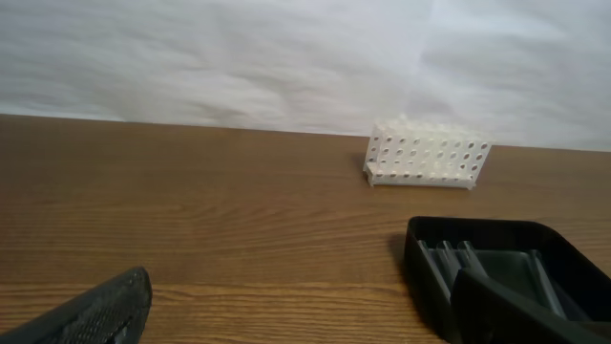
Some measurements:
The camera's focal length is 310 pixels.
The approach depth from the fingertips to the white perforated plastic test-tube rack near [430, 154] is about 37.4 centimeters.
To be in line with the white perforated plastic test-tube rack, the fingertips should slide 19.1 centimeters to the right.
